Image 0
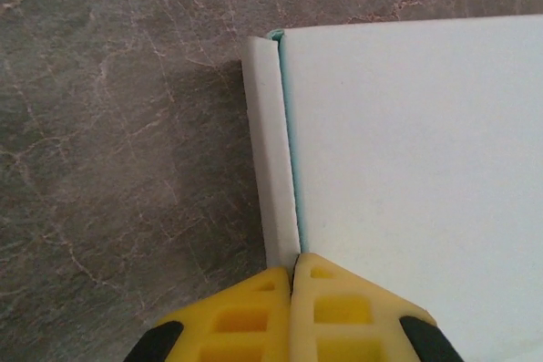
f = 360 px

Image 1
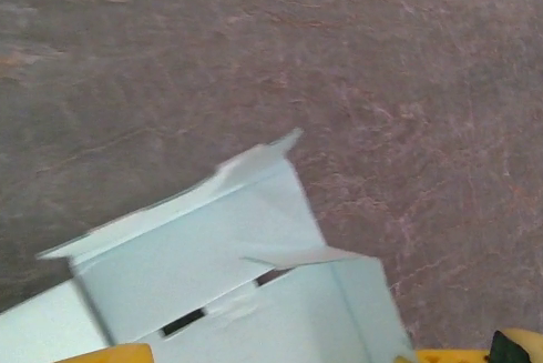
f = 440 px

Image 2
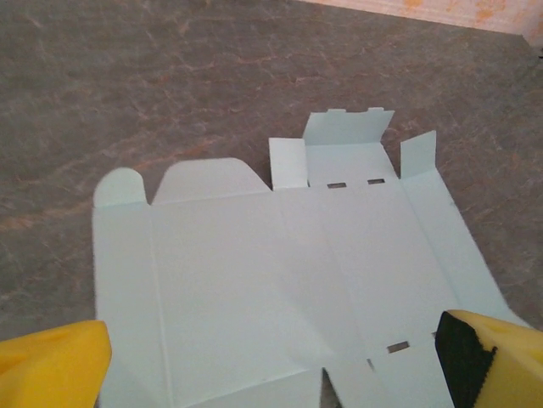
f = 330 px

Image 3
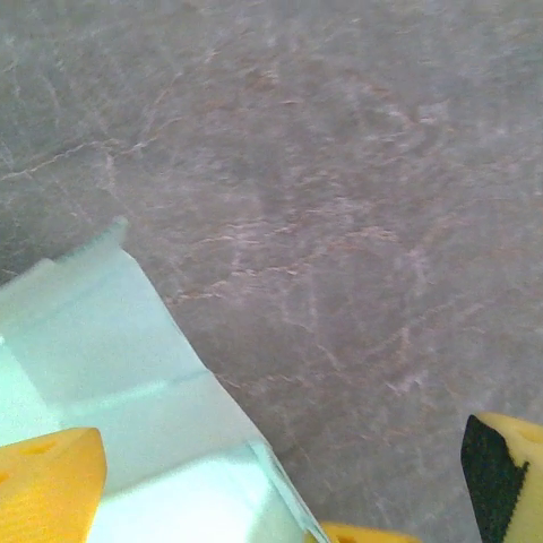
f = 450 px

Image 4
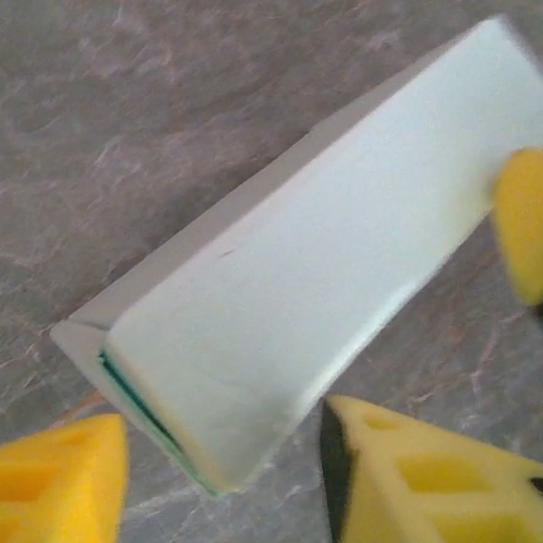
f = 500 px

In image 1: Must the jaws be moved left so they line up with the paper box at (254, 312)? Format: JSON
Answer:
{"estimate": true}
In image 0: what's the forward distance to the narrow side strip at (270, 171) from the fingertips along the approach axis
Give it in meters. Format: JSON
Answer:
{"estimate_m": 0.030}
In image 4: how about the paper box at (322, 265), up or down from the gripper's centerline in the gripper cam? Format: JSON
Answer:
{"estimate": "up"}
